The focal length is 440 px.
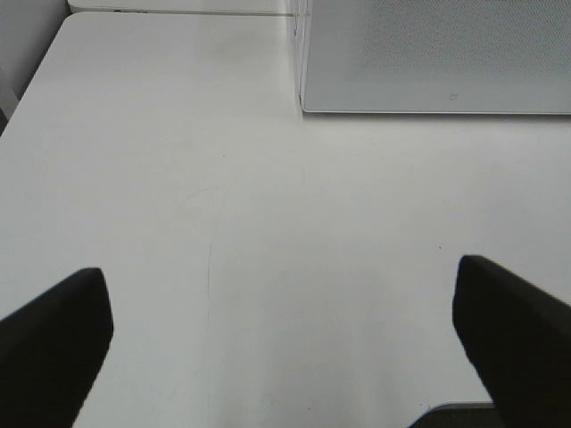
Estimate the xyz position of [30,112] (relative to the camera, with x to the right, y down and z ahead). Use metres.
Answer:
(-0.307, -0.099, 0.540)

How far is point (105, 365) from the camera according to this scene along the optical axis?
349 millimetres

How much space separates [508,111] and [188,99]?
0.398 m

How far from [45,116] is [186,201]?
0.748 ft

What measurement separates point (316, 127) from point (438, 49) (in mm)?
158

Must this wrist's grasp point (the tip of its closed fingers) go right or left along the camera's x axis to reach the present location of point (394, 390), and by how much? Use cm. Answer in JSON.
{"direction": "right", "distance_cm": 8.5}

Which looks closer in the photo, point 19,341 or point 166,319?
point 19,341

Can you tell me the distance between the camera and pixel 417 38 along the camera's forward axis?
46.7 centimetres

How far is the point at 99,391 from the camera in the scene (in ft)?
1.102

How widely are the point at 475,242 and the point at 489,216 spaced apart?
39 millimetres

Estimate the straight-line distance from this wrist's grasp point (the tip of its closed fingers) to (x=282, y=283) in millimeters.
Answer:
281

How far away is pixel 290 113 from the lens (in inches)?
21.63

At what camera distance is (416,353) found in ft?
1.183

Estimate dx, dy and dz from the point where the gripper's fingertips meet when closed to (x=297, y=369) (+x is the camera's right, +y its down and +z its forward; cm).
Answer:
(1.1, 10.7, 22.9)

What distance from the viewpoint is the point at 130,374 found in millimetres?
344

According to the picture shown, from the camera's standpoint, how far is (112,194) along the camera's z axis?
1.507ft

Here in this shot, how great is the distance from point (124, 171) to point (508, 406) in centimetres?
44.8

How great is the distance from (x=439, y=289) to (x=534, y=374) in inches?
12.80

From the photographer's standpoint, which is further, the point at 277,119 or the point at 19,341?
the point at 277,119

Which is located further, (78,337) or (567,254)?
(567,254)

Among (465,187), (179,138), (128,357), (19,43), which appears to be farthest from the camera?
(19,43)

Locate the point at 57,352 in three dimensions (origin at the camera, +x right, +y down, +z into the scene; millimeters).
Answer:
(-49, 34, 96)

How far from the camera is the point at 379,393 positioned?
34.0cm

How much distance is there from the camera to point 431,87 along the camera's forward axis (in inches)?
20.28

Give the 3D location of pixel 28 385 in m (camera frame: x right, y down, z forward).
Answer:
(-0.049, 0.037, 0.085)

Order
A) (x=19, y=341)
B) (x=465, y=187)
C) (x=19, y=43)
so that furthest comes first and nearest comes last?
(x=19, y=43) > (x=465, y=187) > (x=19, y=341)

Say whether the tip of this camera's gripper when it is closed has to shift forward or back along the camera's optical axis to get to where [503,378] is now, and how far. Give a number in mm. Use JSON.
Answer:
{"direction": "back", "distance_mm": 20}
